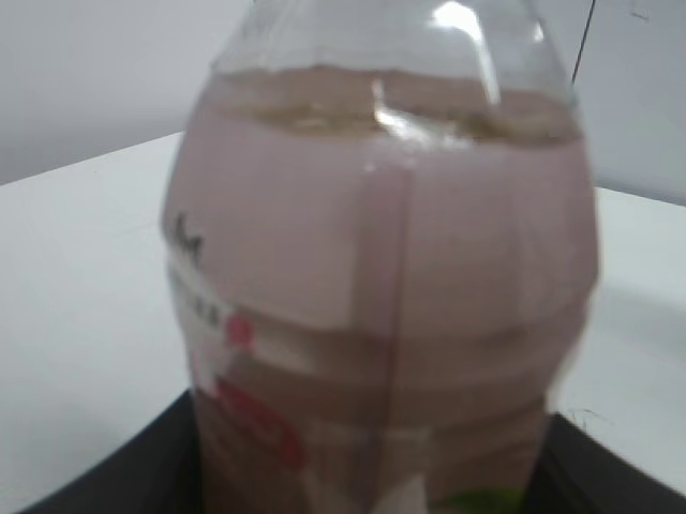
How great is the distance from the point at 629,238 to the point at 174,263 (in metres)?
0.33

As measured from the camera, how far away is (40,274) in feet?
1.05

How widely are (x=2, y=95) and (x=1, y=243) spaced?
189 millimetres

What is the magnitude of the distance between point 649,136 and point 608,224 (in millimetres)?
93

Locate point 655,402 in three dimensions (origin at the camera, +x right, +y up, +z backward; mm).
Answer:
(149, -78, -254)

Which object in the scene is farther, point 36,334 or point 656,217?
point 656,217

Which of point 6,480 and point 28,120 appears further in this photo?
point 28,120

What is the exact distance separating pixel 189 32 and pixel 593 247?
1.499 feet

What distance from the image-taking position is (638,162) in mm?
462

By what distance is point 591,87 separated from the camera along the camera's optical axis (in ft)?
1.49

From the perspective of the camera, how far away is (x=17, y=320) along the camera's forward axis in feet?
0.93

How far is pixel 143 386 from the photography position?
24.8 centimetres

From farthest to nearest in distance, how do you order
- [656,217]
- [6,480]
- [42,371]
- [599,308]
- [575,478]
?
1. [656,217]
2. [599,308]
3. [42,371]
4. [6,480]
5. [575,478]

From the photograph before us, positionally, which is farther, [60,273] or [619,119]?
[619,119]

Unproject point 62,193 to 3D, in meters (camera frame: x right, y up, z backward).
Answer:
(-0.221, 0.036, -0.420)

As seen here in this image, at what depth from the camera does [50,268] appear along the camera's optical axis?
328 millimetres

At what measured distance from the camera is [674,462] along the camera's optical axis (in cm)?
22.5

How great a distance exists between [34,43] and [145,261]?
26.7 cm

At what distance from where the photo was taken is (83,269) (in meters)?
0.33

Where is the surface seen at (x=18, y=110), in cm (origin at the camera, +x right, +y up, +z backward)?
(-29.2, 11.6, -47.9)

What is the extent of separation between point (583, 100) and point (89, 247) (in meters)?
0.41

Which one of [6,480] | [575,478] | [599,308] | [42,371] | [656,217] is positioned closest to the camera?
[575,478]

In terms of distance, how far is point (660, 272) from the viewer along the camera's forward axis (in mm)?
359
